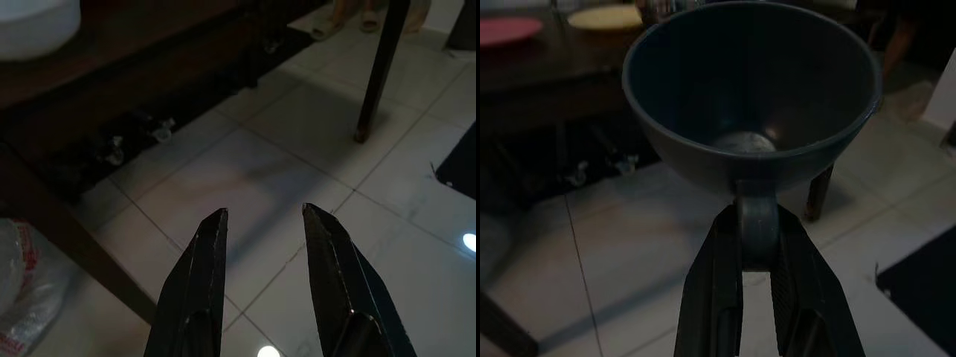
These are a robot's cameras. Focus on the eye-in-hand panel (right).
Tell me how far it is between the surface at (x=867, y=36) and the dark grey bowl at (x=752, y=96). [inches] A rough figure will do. 26
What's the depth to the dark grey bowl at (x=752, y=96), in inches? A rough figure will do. 6
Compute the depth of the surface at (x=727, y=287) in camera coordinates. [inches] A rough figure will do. 3
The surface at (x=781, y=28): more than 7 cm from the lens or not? yes
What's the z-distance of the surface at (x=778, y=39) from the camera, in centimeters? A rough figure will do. 14
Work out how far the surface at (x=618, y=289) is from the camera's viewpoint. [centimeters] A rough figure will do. 88
